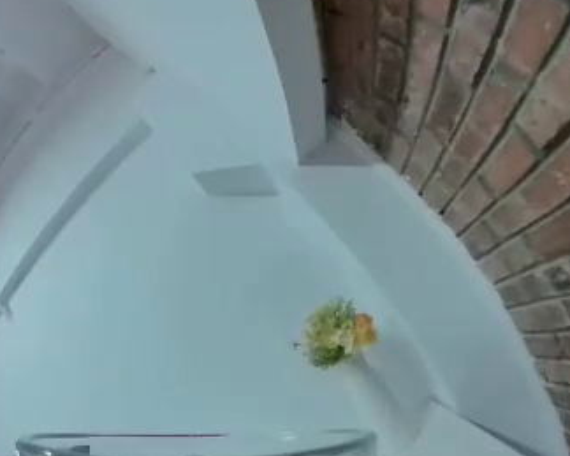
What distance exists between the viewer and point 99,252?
889 millimetres

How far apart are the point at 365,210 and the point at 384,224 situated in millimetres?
52

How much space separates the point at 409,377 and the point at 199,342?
1.861ft

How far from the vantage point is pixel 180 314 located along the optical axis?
748 millimetres

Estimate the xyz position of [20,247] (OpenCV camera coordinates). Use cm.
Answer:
(-129.7, -0.7, 93.5)

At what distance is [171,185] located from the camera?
938mm

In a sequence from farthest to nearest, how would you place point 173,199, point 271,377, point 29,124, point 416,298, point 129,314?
point 29,124 > point 173,199 > point 129,314 > point 271,377 > point 416,298

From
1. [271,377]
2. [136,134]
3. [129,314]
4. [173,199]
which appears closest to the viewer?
[271,377]

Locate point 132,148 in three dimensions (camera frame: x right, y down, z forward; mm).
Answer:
(-623, -380, 1059)

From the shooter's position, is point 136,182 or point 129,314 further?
point 136,182

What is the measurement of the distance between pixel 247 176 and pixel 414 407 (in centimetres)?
71.3

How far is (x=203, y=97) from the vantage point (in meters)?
0.855

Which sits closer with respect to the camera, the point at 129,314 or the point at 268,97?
the point at 268,97

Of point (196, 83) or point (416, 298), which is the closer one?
point (416, 298)

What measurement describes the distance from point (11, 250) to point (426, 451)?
1831 millimetres

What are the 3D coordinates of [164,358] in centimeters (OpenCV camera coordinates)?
(-36.6, 39.7, 69.7)

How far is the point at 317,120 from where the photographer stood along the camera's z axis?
624mm

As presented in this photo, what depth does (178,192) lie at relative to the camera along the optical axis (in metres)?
0.922

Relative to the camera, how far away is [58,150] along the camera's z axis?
3.622ft

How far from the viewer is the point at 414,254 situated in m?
0.578

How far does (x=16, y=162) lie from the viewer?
1195mm

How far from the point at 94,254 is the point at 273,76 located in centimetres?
91.5

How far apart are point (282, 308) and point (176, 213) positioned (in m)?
0.490
